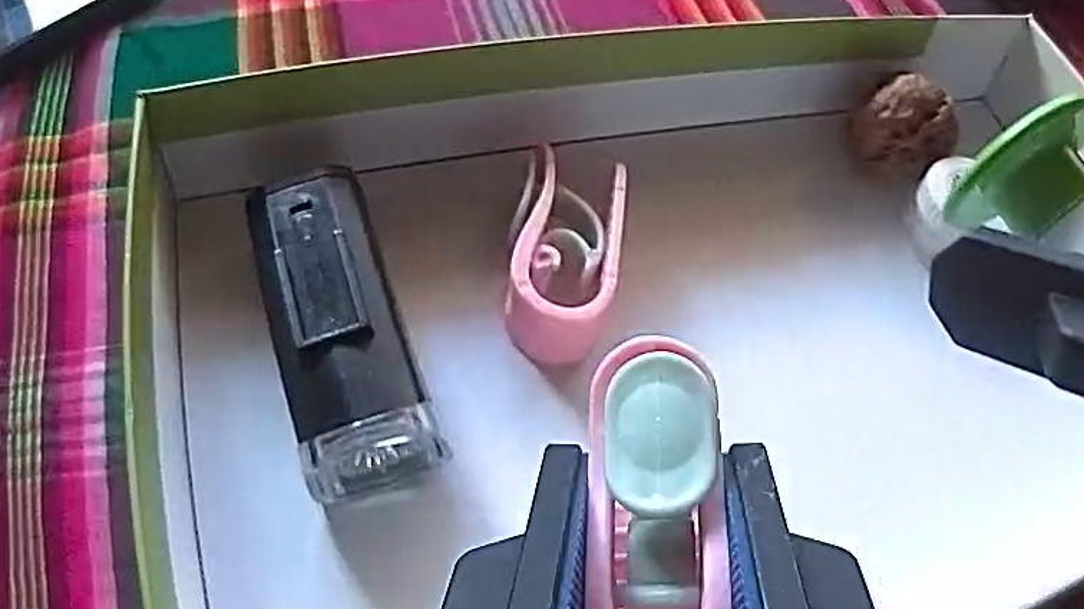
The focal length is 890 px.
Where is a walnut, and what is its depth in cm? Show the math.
Location: (904, 123)
Endpoints: (879, 89), (927, 167)
Size in the image = sqrt((927 - 879)**2 + (167 - 89)**2) = 92 px
Real size ~ 2.4 cm
Distance = focal length * real size / size in the image = 890 * 2.4 / 92 = 23.2 cm
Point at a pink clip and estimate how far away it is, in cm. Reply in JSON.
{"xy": [655, 492], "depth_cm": 10.6}
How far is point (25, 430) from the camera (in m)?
0.145
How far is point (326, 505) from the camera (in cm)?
15.2
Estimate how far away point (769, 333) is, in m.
0.197
